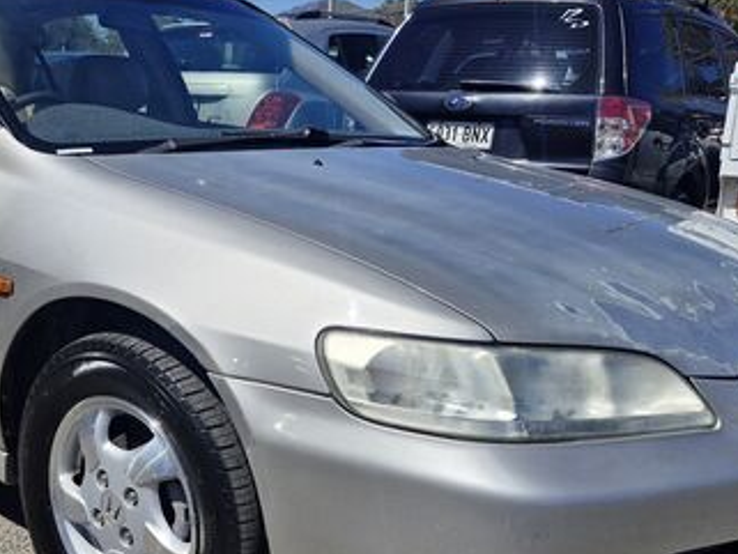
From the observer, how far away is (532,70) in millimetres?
5714

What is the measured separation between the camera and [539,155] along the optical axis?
5.52 meters

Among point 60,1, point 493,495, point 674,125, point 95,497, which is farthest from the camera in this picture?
point 674,125

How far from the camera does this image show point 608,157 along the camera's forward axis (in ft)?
17.7

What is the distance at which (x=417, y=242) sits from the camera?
7.51 feet

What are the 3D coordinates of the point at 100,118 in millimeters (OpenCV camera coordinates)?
(-701, -413, 2855)

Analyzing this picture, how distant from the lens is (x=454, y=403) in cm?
194

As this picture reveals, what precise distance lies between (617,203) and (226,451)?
1.47 meters

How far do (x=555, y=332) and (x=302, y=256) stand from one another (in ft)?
1.62

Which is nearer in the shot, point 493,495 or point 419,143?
point 493,495

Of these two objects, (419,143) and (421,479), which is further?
(419,143)

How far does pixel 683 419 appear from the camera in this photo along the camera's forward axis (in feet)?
6.81

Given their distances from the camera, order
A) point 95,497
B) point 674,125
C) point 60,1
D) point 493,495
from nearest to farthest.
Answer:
1. point 493,495
2. point 95,497
3. point 60,1
4. point 674,125

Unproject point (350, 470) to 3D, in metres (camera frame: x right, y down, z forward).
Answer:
(-0.03, 0.34, 1.94)

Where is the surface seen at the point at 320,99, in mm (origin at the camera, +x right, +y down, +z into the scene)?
(-159, -561, 3576)

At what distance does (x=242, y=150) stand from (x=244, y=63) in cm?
76

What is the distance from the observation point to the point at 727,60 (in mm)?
7360

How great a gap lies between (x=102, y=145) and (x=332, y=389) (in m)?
1.07

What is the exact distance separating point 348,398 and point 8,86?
1.38 metres

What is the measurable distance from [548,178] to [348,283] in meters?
1.40

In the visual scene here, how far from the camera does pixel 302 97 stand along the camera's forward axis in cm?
354

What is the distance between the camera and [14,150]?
8.43 ft

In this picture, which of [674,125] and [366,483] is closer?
[366,483]
